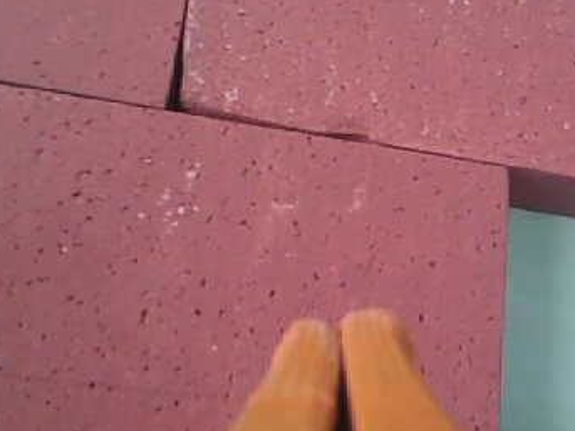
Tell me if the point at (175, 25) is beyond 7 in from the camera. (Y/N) Y
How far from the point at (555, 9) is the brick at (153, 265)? about 7.1 in
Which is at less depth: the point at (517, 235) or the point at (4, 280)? the point at (4, 280)
